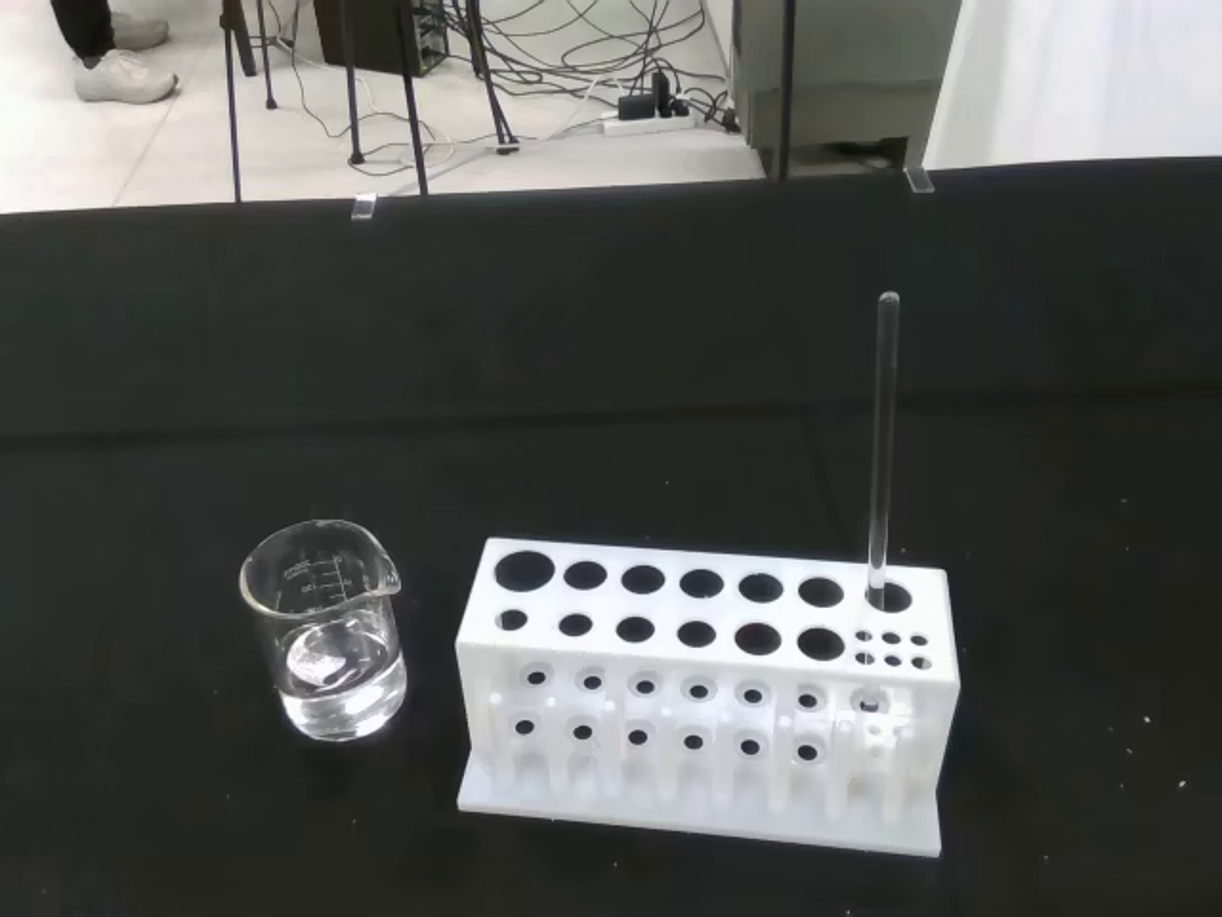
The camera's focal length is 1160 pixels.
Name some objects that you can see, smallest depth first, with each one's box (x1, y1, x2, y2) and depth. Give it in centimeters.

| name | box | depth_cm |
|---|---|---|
| glass stirring rod | [867, 292, 901, 609] | 46.1 |
| glass beaker | [239, 520, 407, 741] | 60.7 |
| white power strip | [603, 113, 699, 138] | 310.3 |
| white shoe | [74, 50, 178, 103] | 324.2 |
| white shoe | [111, 13, 170, 52] | 348.6 |

